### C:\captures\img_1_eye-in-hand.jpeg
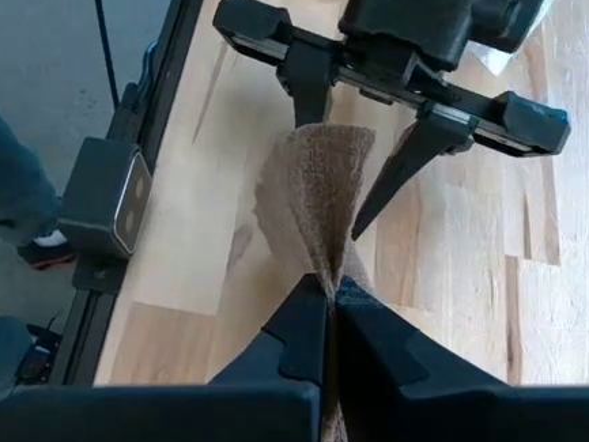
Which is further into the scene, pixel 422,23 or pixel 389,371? pixel 422,23
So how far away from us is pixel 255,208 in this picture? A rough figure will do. 26 centimeters
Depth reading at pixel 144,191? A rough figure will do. 22 centimeters
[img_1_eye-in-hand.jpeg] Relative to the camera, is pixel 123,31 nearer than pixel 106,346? nope
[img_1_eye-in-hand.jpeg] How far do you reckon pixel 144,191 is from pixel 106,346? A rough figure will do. 8 centimeters
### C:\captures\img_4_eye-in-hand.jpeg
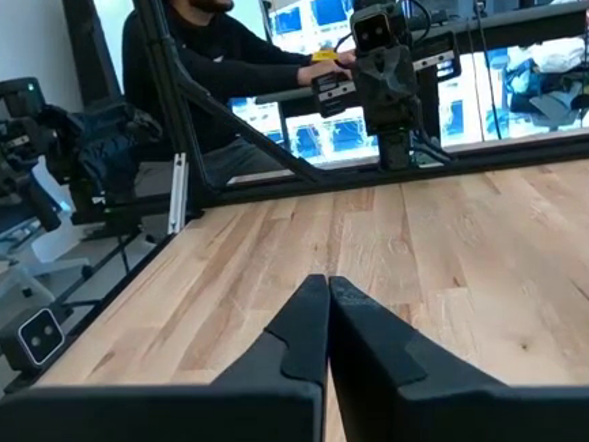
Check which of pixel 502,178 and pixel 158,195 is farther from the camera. pixel 158,195
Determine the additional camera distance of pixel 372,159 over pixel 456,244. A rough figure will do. 31 centimeters
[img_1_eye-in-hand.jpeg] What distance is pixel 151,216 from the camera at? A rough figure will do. 24 centimeters
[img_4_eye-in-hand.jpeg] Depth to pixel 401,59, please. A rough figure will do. 60 centimeters
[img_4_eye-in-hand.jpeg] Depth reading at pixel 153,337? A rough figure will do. 44 centimeters
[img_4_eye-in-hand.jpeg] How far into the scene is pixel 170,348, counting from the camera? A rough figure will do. 42 centimeters
